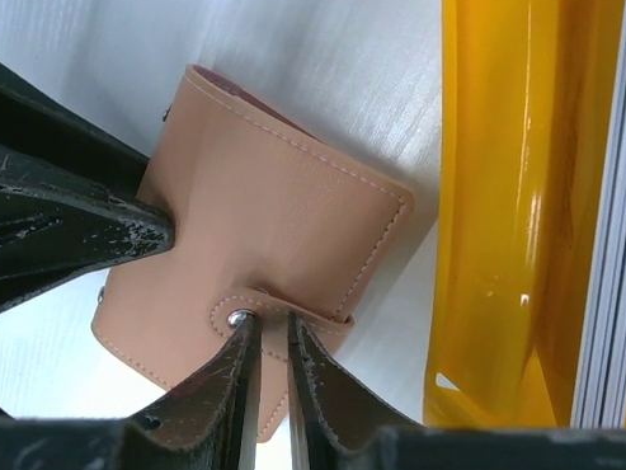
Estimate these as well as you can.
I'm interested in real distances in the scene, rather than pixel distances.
The distance from point (208, 261) to point (53, 295) is 96 mm.
Point (104, 262) sits 148 mm from the camera.
Point (208, 261) lies at roughly 156 mm from the camera.
